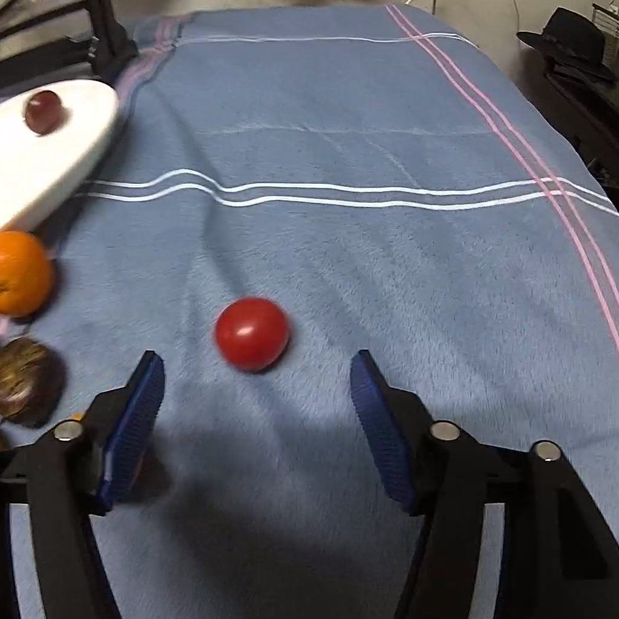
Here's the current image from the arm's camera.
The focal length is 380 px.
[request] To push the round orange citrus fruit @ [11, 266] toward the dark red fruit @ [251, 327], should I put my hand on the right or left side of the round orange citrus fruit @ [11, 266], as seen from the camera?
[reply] left
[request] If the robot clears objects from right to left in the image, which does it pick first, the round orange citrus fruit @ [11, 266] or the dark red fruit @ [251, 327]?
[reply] the dark red fruit
